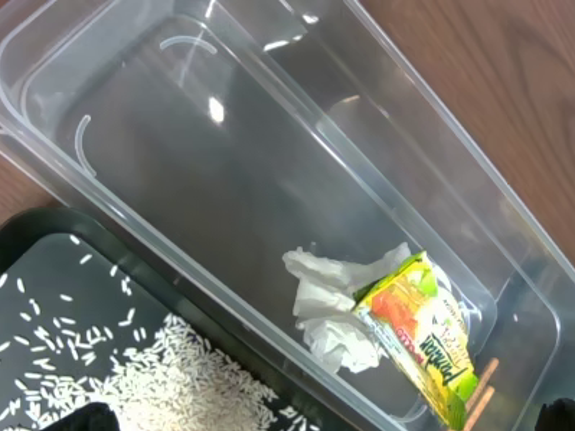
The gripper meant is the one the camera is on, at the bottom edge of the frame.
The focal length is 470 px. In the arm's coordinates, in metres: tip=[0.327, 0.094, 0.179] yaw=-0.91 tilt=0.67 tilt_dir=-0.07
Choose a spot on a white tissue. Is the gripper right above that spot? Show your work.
White tissue: pixel (343, 348)
Where the gripper would land: (167, 327)
Error right in the picture ≈ 0.090 m
Error up in the picture ≈ -0.010 m
Picture right, in the arm's axes = (cos(yaw), sin(yaw)) = (cos(-0.91), sin(-0.91)) = (0.614, -0.790)
Picture up, in the arm's axes = (-sin(yaw), cos(yaw)) = (0.790, 0.614)
Move = error right × picture right + error up × picture up = 0.090 × (0.614, -0.790) + (-0.010) × (0.790, 0.614) = (0.047, -0.077) m
Goal = tip + move = (0.327, 0.094) + (0.047, -0.077) = (0.374, 0.017) m
Length of the move = √(0.047² + (-0.077)²) = 0.090 m
Lined up (within 0.02 m)? 0.090 ≥ 0.02, so no
